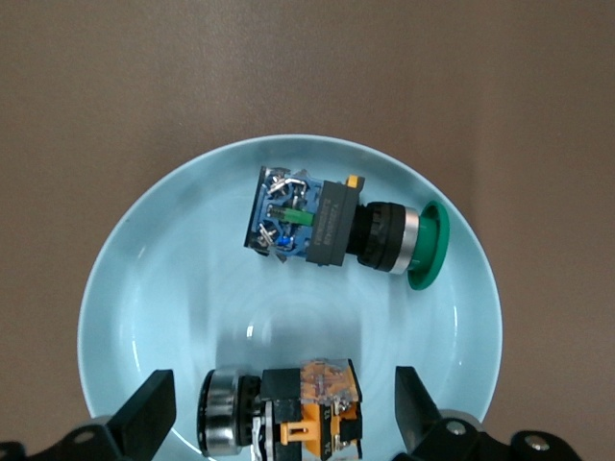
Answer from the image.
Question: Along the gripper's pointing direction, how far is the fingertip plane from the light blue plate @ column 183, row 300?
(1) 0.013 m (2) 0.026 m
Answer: (1) 0.013 m

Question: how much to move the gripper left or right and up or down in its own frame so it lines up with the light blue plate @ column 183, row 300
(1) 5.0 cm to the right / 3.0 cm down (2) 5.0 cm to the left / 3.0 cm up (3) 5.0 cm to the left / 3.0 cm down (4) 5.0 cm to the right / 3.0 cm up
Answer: (2) 5.0 cm to the left / 3.0 cm up

